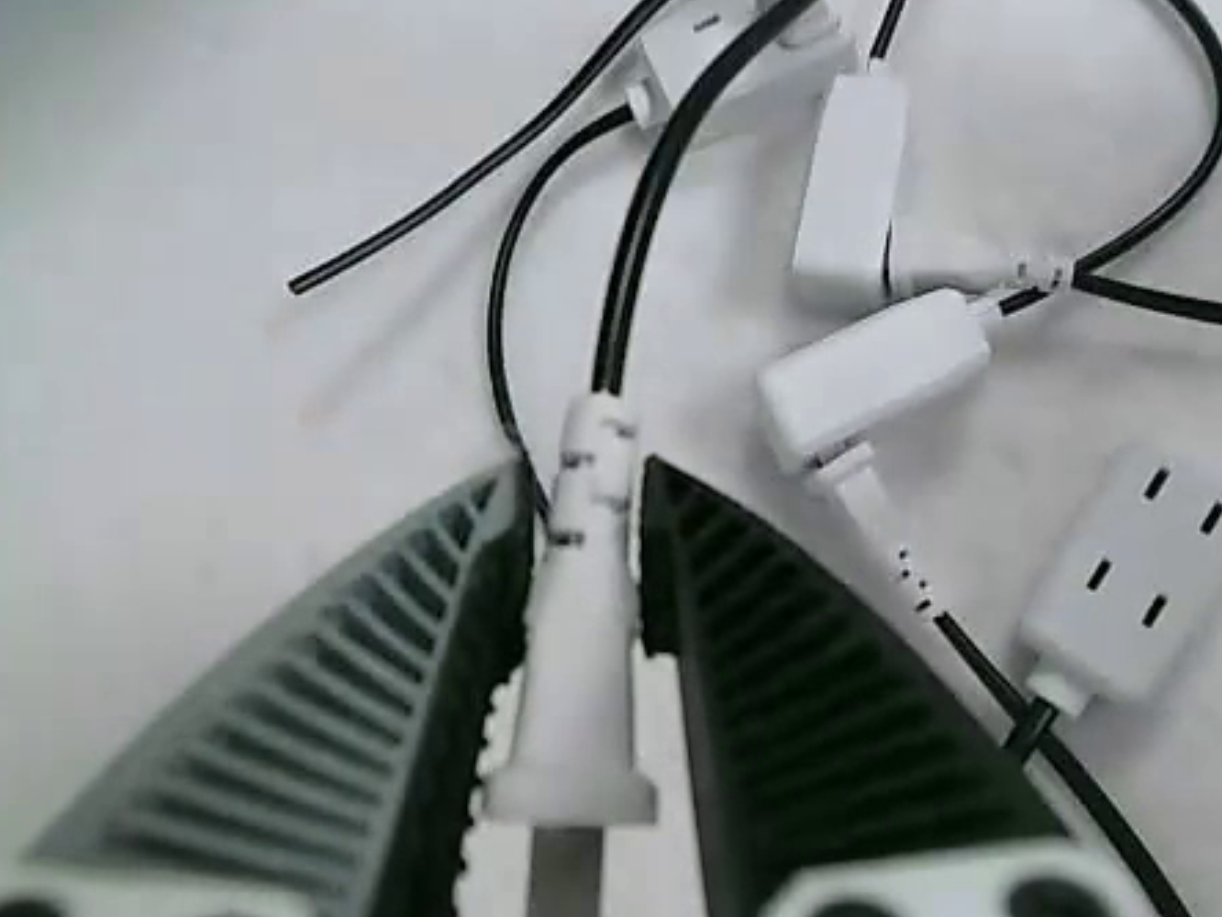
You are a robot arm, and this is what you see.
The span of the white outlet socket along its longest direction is two inches.
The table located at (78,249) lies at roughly fourteen inches from the camera.
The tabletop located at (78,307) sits fourteen inches from the camera.
